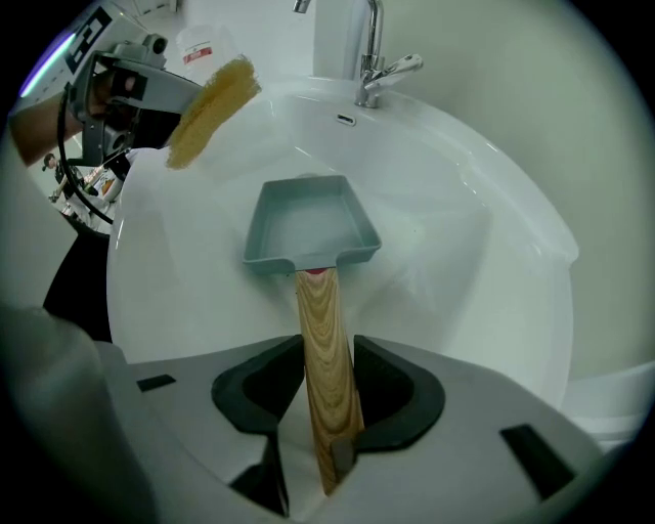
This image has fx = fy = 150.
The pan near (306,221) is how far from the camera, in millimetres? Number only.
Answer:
253
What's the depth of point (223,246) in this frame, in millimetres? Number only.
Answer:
222
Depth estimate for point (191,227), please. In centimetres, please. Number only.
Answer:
23.8
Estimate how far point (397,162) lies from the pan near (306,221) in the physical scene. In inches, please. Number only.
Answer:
7.4
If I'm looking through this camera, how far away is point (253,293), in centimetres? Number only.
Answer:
18.8
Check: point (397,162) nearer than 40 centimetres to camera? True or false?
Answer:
True
